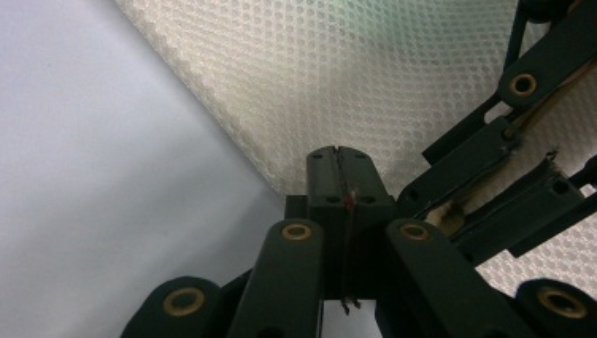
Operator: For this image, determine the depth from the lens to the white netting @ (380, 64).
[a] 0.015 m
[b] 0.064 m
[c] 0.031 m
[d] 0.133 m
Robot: [d] 0.133 m
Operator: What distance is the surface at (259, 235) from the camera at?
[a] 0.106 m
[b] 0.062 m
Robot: [a] 0.106 m
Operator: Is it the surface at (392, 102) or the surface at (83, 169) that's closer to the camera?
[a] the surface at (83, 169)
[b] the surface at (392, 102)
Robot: [a] the surface at (83, 169)
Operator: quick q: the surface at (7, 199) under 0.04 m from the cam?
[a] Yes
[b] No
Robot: [b] No
